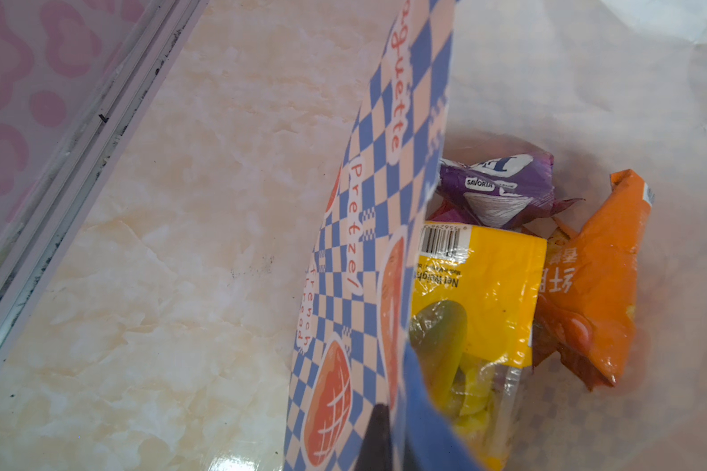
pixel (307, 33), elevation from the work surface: 0 millimeters
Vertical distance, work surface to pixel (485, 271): 174 millimeters
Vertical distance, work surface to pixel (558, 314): 159 millimeters
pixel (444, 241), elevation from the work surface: 168 millimeters
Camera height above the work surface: 325 millimeters
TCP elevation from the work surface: 224 millimeters
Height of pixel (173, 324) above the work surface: 0 millimeters
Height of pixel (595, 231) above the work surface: 173 millimeters
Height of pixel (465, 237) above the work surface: 173 millimeters
